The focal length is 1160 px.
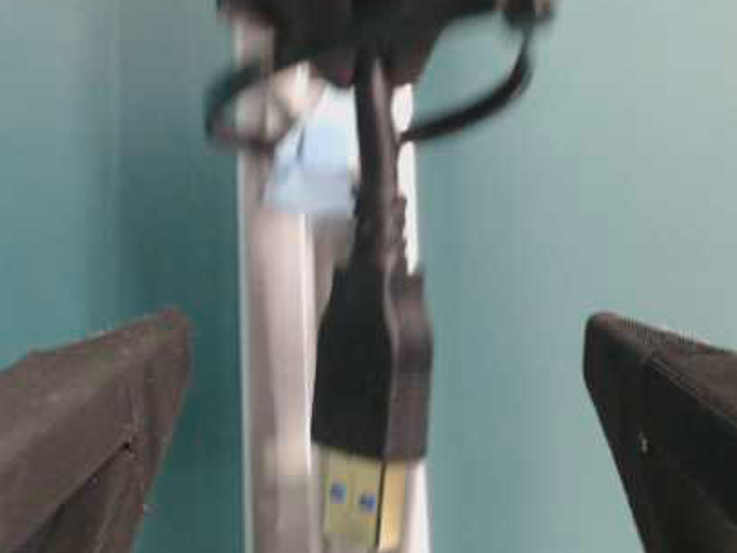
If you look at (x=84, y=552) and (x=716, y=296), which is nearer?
(x=84, y=552)

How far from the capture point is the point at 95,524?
125 mm

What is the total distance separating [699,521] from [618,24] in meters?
0.132

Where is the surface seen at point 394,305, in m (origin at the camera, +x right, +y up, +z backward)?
(0.004, -0.004, -0.156)

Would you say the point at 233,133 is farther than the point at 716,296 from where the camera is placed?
No

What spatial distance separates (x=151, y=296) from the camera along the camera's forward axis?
214mm

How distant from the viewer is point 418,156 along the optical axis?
224 millimetres

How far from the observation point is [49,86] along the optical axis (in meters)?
0.217

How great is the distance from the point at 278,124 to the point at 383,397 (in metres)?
0.052

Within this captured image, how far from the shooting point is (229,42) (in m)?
0.222

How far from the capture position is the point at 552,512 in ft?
0.717

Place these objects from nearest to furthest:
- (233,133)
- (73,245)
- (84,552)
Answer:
(84,552)
(233,133)
(73,245)

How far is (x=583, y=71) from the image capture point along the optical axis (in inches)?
9.05

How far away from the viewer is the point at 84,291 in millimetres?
213

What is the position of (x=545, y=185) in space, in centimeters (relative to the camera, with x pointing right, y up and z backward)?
(3.5, 1.8, -22.6)

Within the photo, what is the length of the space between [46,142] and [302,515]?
0.281ft

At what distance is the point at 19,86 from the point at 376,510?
0.111 meters

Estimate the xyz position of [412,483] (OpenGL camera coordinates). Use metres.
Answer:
(0.007, -0.033, -0.184)

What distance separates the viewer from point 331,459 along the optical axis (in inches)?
6.51

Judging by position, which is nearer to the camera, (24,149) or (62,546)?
(62,546)

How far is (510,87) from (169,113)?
8.1 centimetres

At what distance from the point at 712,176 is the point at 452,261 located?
55mm

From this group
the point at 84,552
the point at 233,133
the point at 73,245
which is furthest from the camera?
the point at 73,245
